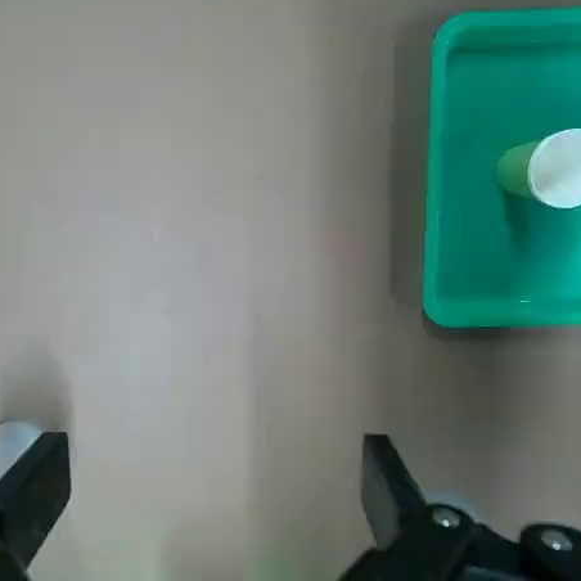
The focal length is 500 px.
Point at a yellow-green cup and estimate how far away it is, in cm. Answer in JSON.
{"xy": [559, 169], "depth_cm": 44.7}
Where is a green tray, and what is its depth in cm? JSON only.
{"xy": [489, 274], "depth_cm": 58.5}
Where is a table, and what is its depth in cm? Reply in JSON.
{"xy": [216, 221], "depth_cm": 58.0}
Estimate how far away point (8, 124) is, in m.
0.561
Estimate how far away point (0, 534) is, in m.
0.106
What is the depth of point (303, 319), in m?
0.602
